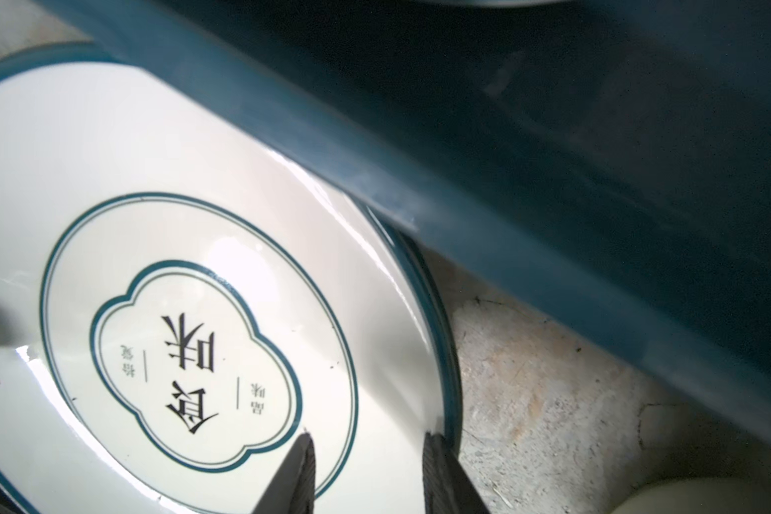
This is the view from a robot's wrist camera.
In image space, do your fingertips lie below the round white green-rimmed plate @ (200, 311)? Yes
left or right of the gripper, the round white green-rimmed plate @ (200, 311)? Left
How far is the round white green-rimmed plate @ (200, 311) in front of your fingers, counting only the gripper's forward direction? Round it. 4 centimeters
